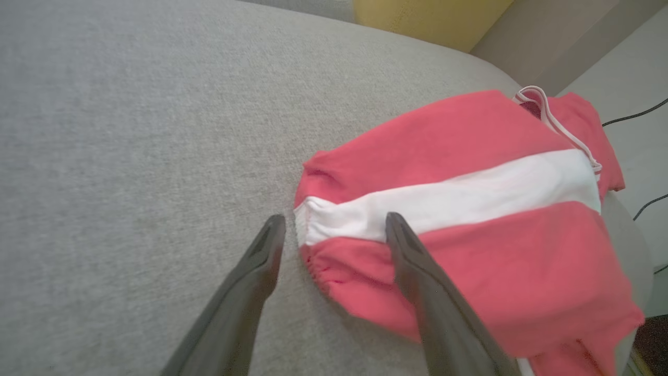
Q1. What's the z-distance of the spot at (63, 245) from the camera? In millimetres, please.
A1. 90 mm

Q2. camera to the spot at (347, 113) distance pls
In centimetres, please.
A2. 20.0 cm

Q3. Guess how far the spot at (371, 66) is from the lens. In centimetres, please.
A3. 26.0 cm

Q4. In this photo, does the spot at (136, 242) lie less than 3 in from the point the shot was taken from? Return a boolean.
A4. false

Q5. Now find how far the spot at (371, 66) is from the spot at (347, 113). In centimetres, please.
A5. 9.5 cm

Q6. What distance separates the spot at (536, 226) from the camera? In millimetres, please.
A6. 108 mm

